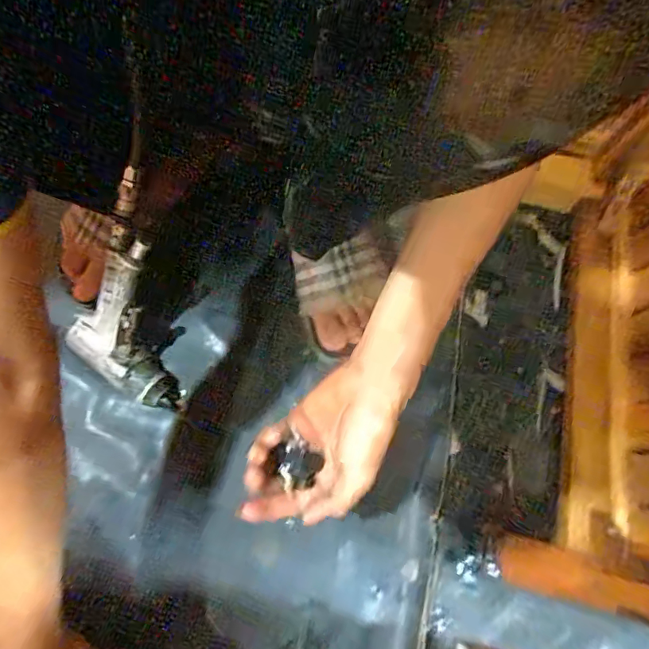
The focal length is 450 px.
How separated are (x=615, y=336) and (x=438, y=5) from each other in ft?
1.294

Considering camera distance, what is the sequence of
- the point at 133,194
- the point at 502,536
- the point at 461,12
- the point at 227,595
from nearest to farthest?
1. the point at 461,12
2. the point at 133,194
3. the point at 227,595
4. the point at 502,536

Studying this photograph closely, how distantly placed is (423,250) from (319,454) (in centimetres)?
18.1

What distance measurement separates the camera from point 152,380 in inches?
18.14

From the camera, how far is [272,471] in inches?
13.51

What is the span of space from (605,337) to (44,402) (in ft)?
1.876

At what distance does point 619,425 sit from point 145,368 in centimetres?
50.7

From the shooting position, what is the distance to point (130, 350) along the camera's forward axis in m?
0.473

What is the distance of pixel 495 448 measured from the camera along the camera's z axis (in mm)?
558

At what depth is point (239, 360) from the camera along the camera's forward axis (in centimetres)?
52.8

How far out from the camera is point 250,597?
1.494 feet

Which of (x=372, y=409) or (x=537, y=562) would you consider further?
(x=537, y=562)

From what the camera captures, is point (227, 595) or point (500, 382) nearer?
point (227, 595)

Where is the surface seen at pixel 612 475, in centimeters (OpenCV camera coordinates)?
(28.7, 15.5, 49.3)

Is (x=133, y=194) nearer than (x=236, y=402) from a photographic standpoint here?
Yes

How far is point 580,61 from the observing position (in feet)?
1.199

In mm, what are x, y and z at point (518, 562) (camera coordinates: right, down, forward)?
(196, 248, 487)

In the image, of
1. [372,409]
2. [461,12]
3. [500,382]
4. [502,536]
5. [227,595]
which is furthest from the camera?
[500,382]

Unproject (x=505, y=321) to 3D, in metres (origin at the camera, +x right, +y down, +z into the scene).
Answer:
(0.228, -0.002, 0.614)

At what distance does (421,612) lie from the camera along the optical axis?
1.475 feet

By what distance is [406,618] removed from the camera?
450 millimetres

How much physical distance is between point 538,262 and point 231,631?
0.564m

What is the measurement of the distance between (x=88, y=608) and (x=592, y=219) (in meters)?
0.719
